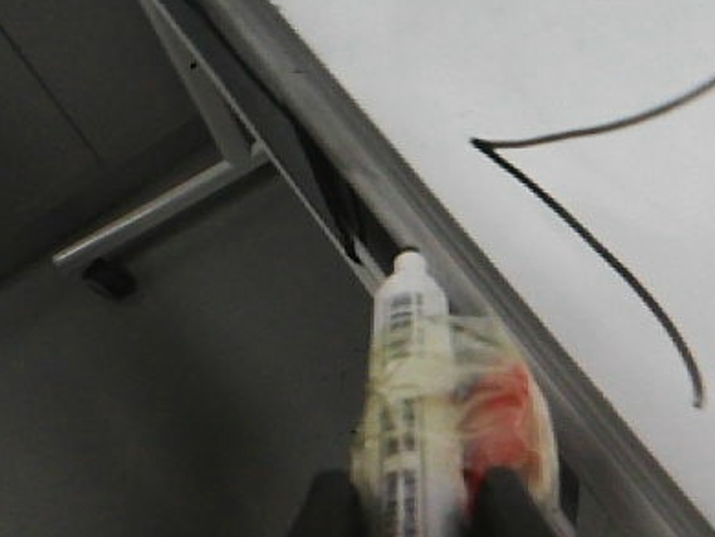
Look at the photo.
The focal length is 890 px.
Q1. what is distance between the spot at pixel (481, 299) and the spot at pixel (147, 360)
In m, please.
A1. Around 1.135 m

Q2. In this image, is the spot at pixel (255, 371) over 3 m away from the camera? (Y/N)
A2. N

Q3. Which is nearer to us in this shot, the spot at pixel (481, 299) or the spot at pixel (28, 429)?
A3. The spot at pixel (481, 299)

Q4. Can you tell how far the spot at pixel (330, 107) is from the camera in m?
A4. Around 0.292 m

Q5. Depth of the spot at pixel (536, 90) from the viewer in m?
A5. Around 0.232 m

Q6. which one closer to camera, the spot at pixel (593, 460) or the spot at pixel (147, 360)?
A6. The spot at pixel (593, 460)

